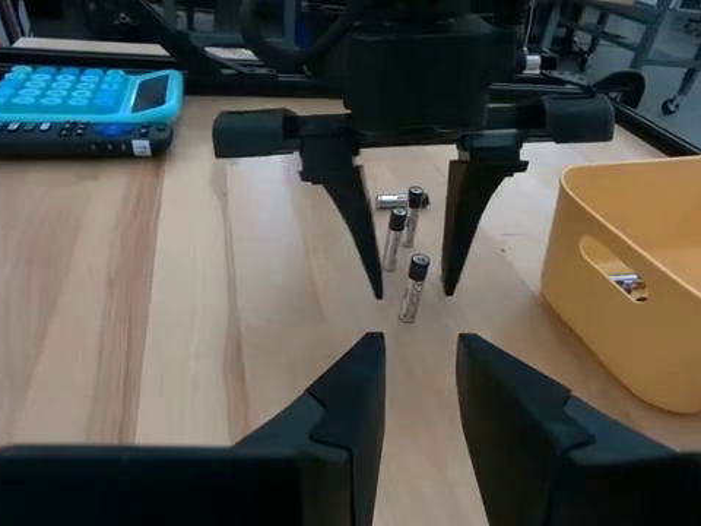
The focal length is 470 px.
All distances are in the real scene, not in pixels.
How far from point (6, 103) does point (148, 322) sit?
0.263 m

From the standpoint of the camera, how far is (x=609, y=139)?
20.6cm

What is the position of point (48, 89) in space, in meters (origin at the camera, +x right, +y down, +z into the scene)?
(-0.258, -0.148, 0.418)

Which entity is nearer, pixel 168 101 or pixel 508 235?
pixel 508 235

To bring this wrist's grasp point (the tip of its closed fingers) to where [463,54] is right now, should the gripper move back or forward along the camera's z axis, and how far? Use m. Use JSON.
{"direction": "forward", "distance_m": 0.041}

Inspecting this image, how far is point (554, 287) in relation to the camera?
27.9cm

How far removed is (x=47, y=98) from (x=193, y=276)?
0.239 metres

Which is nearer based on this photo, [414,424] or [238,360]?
[414,424]

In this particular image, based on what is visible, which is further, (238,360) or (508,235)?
(508,235)

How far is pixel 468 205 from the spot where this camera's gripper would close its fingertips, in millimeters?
131

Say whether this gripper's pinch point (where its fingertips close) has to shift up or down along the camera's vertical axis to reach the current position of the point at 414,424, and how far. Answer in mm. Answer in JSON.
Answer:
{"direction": "down", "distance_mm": 57}

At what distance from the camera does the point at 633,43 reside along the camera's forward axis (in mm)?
3214

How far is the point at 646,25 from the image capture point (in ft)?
9.883

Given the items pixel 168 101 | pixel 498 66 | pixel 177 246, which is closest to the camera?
pixel 498 66

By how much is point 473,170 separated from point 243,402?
151 millimetres

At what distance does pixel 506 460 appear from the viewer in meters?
0.074

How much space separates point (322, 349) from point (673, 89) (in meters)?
4.331

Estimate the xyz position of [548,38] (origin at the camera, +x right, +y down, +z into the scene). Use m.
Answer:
(1.290, -1.462, 2.997)

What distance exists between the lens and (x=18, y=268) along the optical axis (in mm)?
279

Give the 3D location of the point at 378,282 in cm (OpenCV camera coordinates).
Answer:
(1.5, 1.0, 24.8)

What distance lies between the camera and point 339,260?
0.312 meters

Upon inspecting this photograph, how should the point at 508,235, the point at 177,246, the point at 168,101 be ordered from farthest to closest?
the point at 168,101
the point at 508,235
the point at 177,246

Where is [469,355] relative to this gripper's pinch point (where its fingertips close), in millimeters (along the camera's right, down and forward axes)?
(6, -1, -17)

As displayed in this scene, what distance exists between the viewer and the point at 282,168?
0.404 meters

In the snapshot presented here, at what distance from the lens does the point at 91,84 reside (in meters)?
0.432

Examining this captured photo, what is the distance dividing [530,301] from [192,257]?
0.710 ft

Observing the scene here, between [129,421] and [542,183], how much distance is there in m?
0.382
